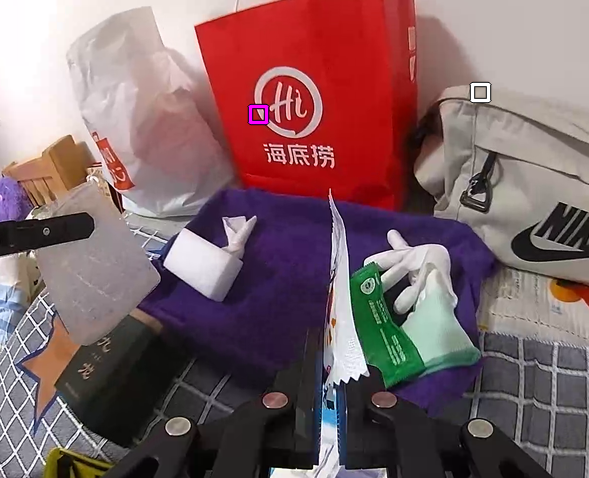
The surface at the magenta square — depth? Somewhere near 34.5 cm.
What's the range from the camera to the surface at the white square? Estimated at 23.0 cm.
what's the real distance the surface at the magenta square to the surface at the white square They're about 24.3 cm apart.
